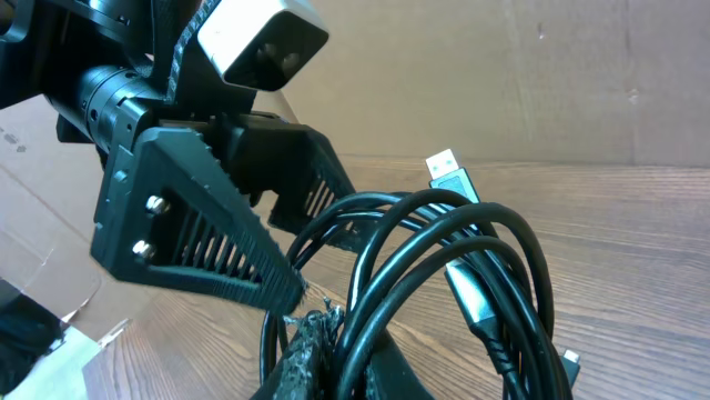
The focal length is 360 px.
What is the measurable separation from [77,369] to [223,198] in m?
1.02

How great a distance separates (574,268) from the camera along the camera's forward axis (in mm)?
462

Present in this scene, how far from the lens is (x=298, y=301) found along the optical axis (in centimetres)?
12.7

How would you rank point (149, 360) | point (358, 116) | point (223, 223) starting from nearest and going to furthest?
point (223, 223)
point (149, 360)
point (358, 116)

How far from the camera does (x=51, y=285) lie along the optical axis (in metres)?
0.79

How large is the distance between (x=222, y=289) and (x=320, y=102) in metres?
0.87

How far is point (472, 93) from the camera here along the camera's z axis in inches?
25.22

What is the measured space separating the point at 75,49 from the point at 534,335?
252mm

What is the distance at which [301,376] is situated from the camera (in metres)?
0.06

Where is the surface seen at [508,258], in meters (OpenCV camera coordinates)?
(0.047, 0.018, 0.108)

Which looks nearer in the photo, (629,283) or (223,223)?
(223,223)

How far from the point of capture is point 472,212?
10.2cm

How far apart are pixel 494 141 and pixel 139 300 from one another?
3.000 ft

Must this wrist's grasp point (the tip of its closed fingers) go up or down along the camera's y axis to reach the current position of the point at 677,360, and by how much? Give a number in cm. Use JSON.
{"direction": "down", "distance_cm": 12.1}

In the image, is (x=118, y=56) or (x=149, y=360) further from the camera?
(x=149, y=360)

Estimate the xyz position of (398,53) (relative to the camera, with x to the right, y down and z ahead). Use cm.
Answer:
(8.9, -27.5, 68.6)

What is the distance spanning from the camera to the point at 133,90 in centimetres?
17.5

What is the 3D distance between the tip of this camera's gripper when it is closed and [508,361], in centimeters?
5.1

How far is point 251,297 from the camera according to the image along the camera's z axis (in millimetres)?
130

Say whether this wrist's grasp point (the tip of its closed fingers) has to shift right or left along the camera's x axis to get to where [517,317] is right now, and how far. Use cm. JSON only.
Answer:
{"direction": "right", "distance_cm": 5.0}

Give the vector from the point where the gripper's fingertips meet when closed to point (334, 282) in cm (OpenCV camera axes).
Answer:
(-3.2, 11.8, 55.7)

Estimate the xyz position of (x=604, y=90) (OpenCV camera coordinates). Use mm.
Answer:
(354, -151, 500)

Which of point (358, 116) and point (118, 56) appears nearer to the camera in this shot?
point (118, 56)

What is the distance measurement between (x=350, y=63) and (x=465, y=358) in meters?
0.62

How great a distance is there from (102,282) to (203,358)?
383 millimetres

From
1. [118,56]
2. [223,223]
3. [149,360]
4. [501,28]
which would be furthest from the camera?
[149,360]

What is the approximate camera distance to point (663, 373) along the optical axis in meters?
0.34
